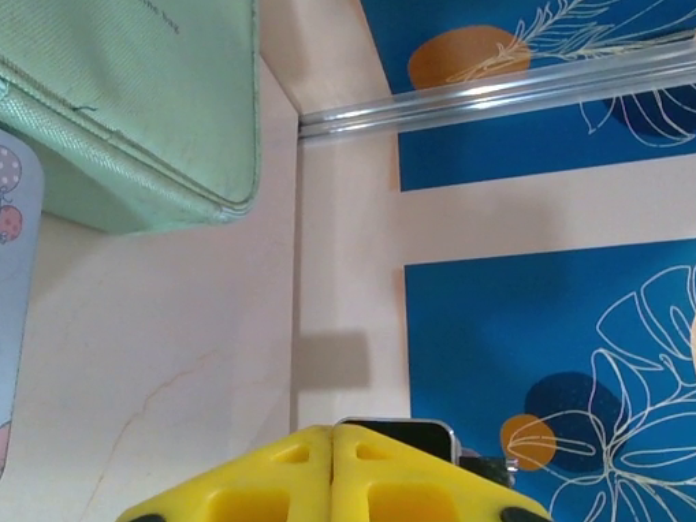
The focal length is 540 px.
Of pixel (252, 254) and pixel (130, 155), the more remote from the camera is pixel (252, 254).
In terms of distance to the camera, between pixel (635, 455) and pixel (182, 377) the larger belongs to pixel (635, 455).
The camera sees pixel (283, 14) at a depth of 64 cm.
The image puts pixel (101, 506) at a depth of 32 cm.
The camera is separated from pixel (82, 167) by 23 cm.
